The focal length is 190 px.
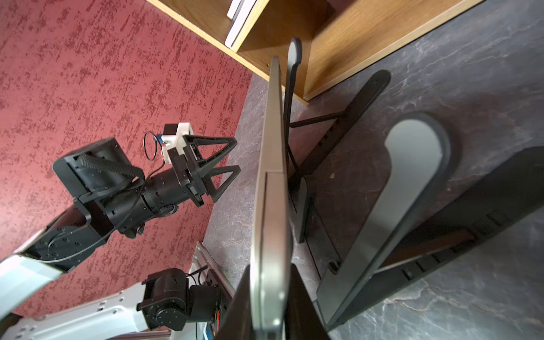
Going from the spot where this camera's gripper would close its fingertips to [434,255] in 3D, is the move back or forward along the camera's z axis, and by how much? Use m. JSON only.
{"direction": "forward", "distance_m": 0.059}

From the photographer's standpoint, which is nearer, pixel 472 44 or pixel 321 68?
pixel 472 44

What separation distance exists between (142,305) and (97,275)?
1.251 feet

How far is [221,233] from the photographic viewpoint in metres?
0.553

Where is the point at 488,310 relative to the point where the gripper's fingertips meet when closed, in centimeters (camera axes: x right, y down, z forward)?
(14.6, 3.9, 3.2)

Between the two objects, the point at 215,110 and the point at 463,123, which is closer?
the point at 463,123

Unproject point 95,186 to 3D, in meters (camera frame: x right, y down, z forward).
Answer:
(-0.238, 0.025, 0.260)

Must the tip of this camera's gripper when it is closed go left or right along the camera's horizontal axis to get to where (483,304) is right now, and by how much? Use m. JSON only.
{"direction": "right", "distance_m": 0.146}

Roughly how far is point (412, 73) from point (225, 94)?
2.275 feet

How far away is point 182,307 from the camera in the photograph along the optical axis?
14.00 inches

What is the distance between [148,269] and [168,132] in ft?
1.710

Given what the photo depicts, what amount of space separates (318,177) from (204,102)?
24.05 inches

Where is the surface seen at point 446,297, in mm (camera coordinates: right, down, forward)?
(135, 93, 144)

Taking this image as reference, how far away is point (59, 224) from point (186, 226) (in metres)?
0.461

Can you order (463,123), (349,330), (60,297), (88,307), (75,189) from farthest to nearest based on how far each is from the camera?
(60,297), (88,307), (75,189), (349,330), (463,123)

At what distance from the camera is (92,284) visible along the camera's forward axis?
56.2 cm

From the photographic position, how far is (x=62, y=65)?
1.787ft

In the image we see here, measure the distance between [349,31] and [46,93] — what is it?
0.778 m

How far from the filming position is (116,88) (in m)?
0.605

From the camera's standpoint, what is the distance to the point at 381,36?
251 mm

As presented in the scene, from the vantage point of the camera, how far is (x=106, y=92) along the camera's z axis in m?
0.592

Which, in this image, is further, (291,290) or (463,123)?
(463,123)

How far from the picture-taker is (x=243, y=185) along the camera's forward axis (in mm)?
522

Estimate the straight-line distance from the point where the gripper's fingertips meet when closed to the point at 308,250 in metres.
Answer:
0.192

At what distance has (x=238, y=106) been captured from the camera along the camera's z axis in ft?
2.704

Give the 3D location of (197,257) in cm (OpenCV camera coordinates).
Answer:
(-24.4, 29.0, 65.2)

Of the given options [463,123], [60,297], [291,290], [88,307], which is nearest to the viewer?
[291,290]
